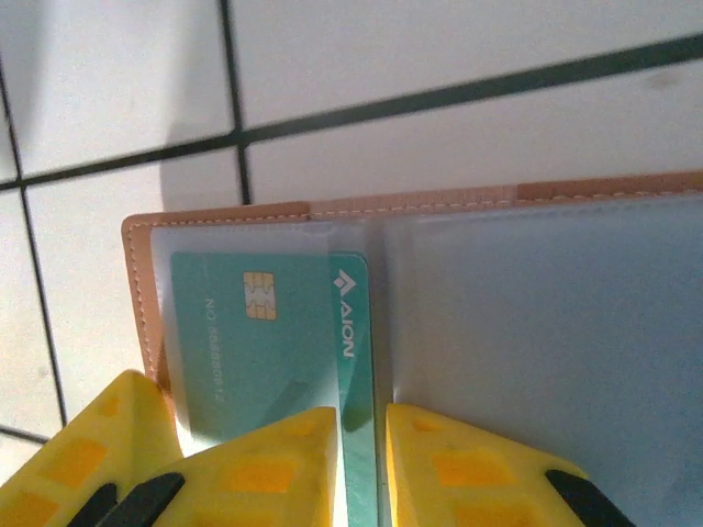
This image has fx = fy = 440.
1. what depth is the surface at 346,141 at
~9.4 cm
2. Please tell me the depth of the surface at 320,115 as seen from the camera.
~9.6 cm
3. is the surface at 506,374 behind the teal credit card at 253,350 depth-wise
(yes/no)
no
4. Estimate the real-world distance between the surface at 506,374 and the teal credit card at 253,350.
~5.7 cm
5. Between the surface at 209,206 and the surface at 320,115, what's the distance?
~4.0 cm
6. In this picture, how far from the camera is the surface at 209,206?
~11.4 cm
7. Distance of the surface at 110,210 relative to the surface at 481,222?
~11.2 cm
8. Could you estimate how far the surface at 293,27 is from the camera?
~9.6 cm
